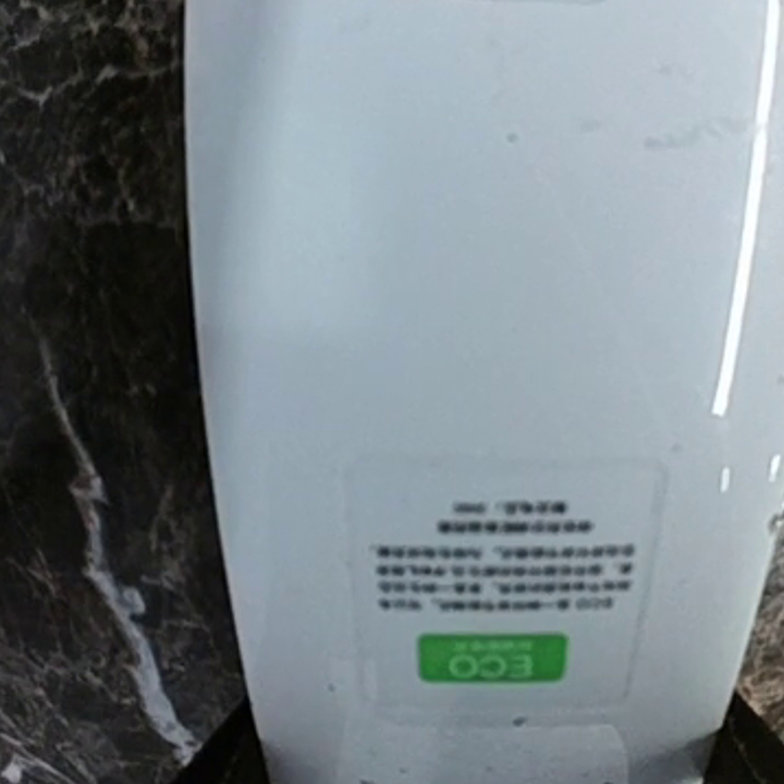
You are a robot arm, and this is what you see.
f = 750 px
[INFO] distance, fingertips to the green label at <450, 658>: 31 millimeters
